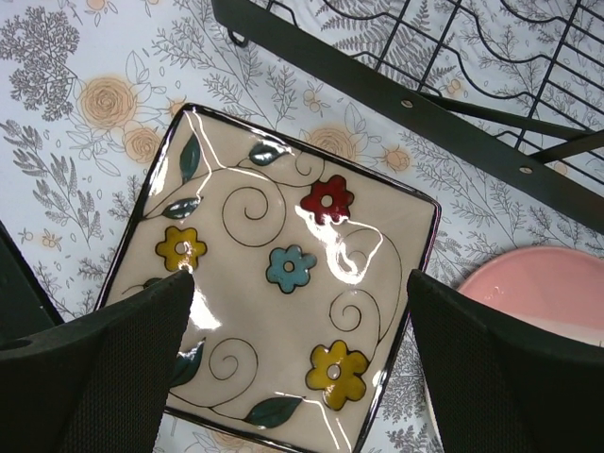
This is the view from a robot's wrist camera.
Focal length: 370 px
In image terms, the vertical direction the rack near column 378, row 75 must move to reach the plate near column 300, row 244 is down.
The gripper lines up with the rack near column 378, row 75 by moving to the right.
